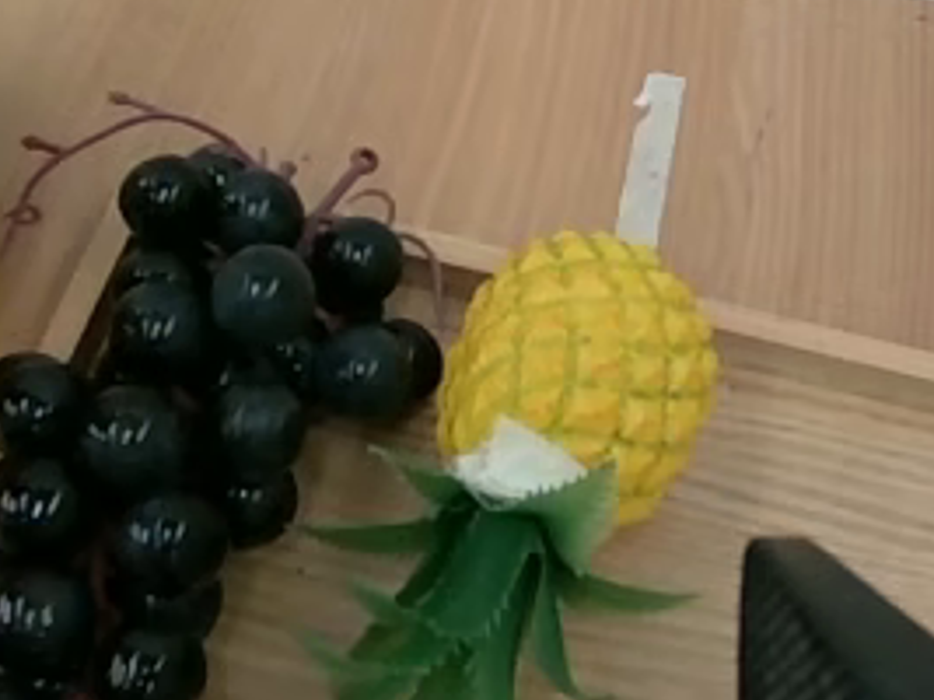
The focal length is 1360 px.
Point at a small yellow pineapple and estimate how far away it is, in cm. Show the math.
Position in the image: (582, 341)
Edge pixels: (468, 322), (703, 411)
Size in pixels = sqrt((703 - 468)^2 + (411 - 322)^2) = 251 px
Actual size: about 5.2 cm
Distance = focal length * actual size / size in pixels = 1360 * 5.2 / 251 = 28.2 cm
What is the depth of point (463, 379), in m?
0.277
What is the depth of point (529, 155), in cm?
38.7
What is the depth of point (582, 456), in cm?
26.7
